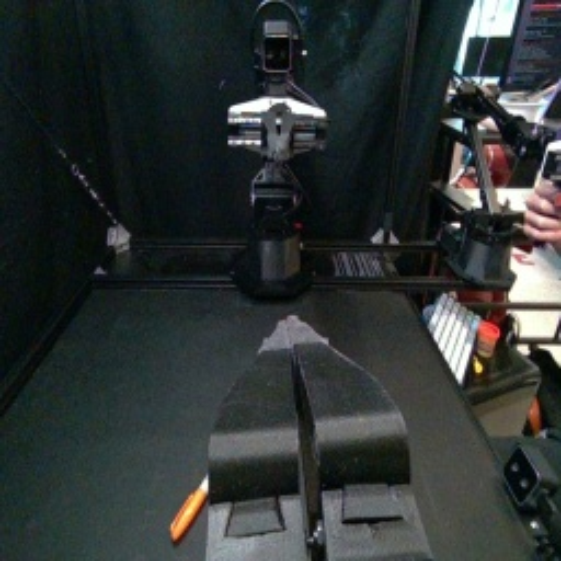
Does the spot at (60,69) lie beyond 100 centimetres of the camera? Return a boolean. False
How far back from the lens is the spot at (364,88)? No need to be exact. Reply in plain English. The spot at (364,88) sits about 82 centimetres away.
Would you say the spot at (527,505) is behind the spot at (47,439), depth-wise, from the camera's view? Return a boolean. False
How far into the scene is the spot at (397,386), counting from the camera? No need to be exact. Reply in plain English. About 57 centimetres.
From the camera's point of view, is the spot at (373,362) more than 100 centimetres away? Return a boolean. False
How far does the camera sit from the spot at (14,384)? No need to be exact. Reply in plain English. The spot at (14,384) sits about 54 centimetres away.
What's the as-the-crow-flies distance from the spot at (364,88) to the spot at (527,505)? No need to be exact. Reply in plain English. 69 centimetres
